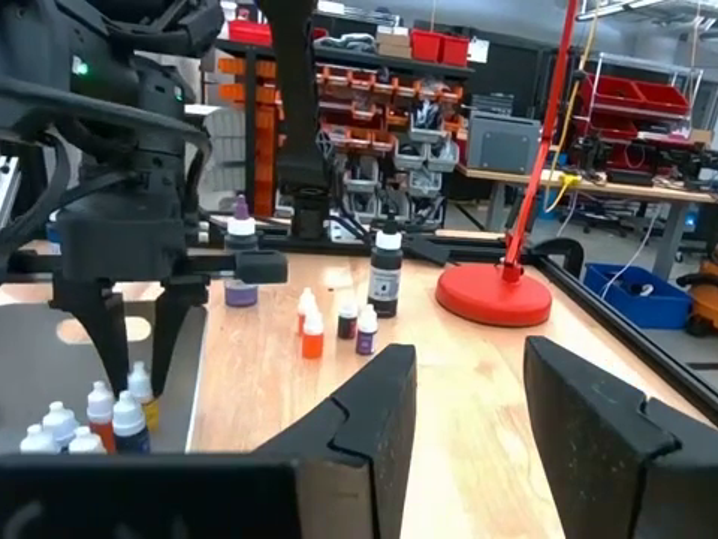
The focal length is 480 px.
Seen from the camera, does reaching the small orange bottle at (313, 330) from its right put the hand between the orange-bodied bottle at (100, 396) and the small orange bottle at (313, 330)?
No.
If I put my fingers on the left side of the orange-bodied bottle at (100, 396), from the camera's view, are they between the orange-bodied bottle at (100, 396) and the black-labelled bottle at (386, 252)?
No.
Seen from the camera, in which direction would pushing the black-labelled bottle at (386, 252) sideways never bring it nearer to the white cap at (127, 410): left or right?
Right.
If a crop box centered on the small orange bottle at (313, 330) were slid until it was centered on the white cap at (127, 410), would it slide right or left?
Left.
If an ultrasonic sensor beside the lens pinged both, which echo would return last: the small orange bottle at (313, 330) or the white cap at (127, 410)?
The small orange bottle.
